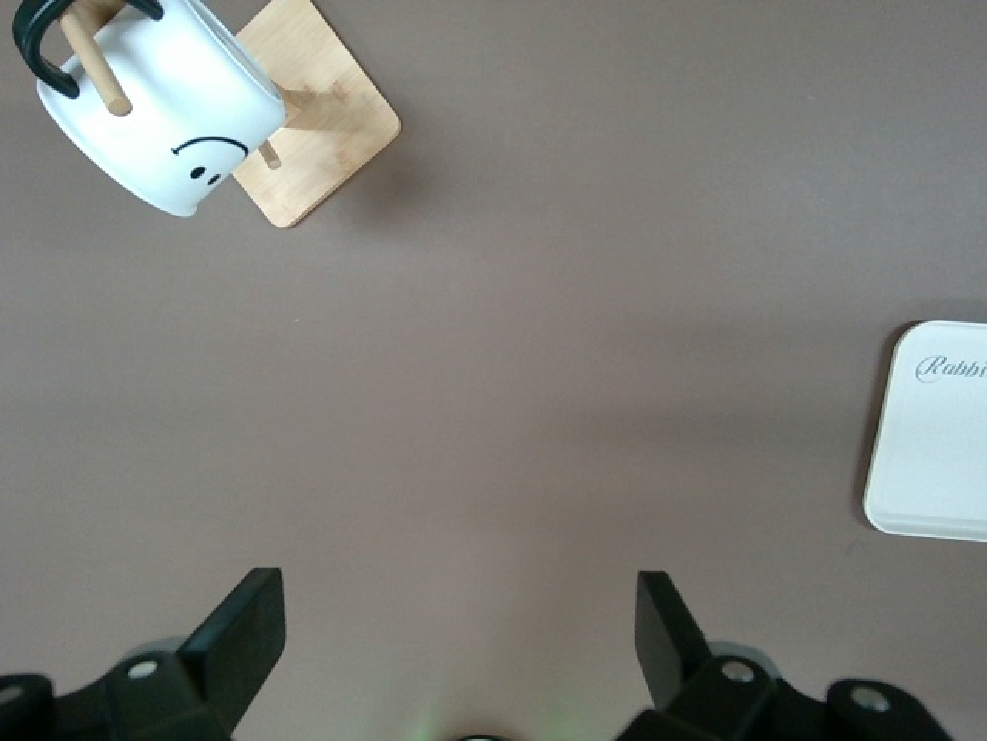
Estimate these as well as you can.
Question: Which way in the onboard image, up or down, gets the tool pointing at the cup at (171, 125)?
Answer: Up.

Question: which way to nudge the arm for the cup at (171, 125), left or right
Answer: Left.

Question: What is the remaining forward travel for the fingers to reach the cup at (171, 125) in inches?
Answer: About 6 inches.

